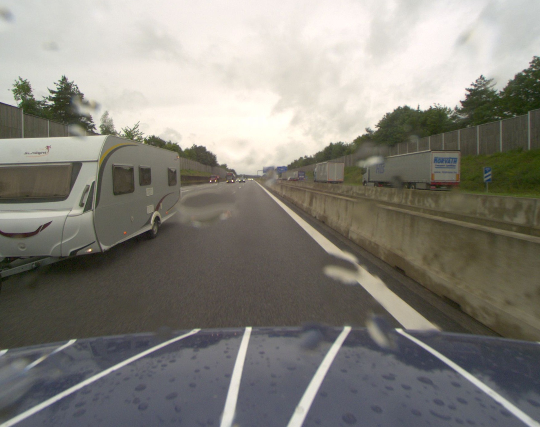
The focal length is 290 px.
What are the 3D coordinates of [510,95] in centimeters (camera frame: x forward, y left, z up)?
(4238, -3363, 1676)

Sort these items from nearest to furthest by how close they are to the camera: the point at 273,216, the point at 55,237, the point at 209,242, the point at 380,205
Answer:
the point at 55,237
the point at 209,242
the point at 273,216
the point at 380,205

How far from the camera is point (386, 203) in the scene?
14326 millimetres

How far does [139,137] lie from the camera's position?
6301 cm

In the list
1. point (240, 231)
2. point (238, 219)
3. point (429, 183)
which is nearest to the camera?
point (240, 231)

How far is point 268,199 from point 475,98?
47.1 meters

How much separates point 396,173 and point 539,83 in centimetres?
2402

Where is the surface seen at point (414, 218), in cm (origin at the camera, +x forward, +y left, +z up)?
(1187, -548, -11)

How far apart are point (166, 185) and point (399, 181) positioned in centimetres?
2936

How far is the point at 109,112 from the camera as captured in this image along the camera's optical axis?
5283 centimetres

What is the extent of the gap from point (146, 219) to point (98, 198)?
2313 millimetres

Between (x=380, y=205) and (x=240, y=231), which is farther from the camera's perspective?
(x=380, y=205)

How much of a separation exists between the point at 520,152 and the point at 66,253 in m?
49.0

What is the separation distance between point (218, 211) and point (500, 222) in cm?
1068

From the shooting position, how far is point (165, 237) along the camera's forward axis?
8326 millimetres

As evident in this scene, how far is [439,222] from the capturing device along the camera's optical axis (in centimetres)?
1031

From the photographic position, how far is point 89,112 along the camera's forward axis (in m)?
41.8

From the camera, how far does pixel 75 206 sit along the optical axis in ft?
15.4

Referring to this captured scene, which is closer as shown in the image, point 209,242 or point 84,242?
point 84,242

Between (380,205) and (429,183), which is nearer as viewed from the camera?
(380,205)

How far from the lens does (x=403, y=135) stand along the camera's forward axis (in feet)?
215

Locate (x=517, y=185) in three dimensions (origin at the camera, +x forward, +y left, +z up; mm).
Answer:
(31310, -24605, 2972)

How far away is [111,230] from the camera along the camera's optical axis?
5.19 meters
